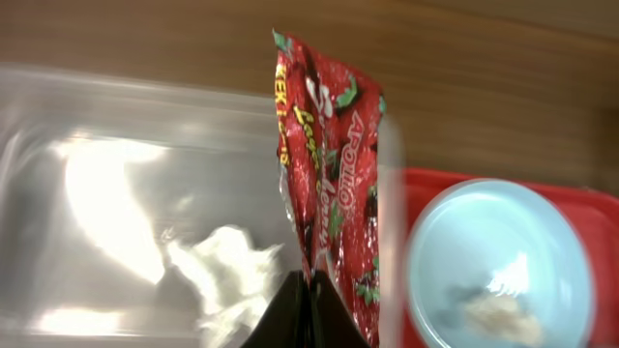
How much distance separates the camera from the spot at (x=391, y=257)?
Around 11.7 in.
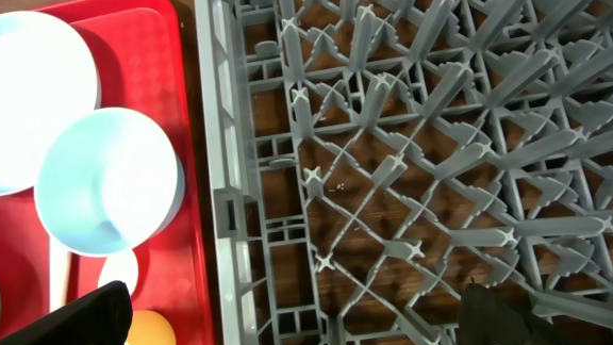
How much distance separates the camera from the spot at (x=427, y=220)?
Around 11.2 in.
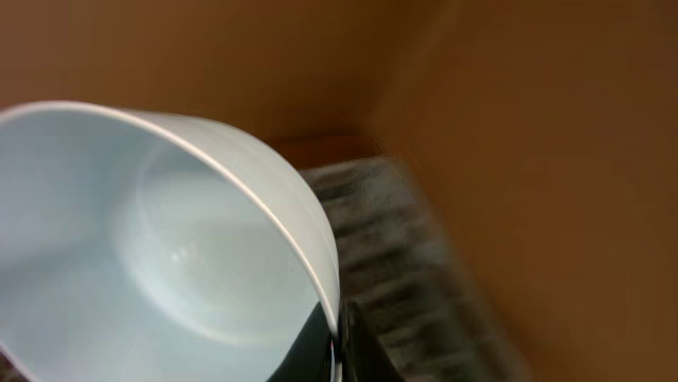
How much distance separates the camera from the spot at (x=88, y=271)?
Around 5.1 in.
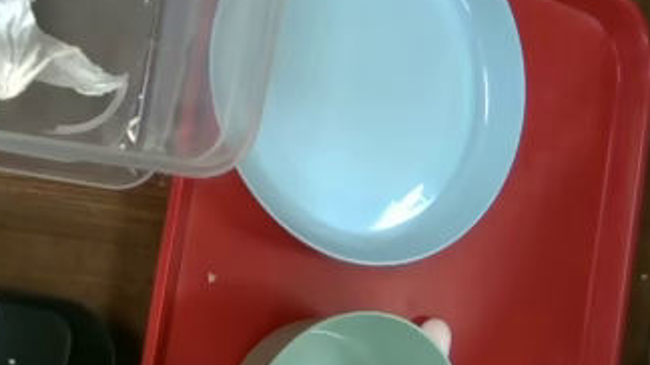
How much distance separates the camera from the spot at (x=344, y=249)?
Around 12.9 in.
